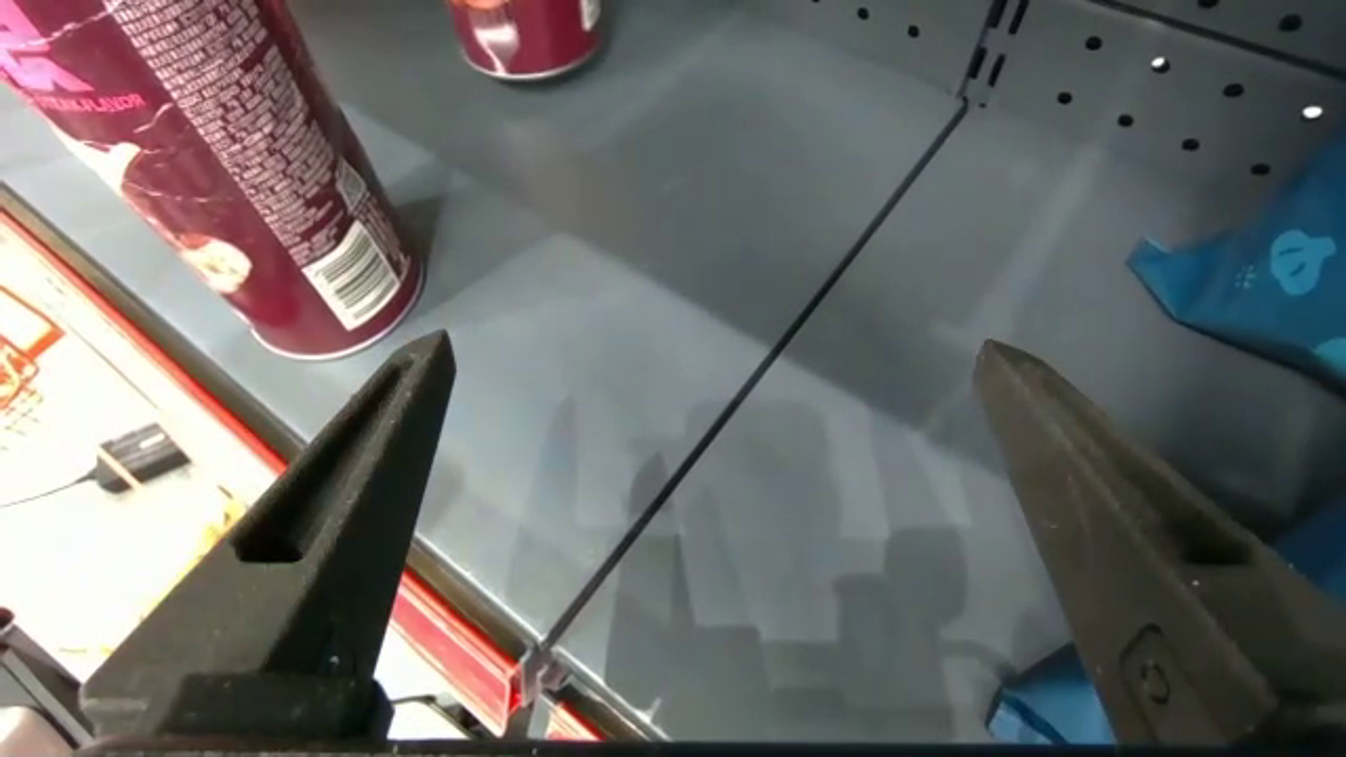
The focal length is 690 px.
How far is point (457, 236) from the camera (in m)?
0.29
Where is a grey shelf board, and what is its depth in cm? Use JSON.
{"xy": [825, 602], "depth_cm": 20.9}
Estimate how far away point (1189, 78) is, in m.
0.25
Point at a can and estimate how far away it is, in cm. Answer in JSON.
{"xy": [175, 91], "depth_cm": 16.2}
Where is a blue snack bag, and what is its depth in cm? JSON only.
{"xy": [1250, 284], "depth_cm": 21.8}
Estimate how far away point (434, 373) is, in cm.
11.3
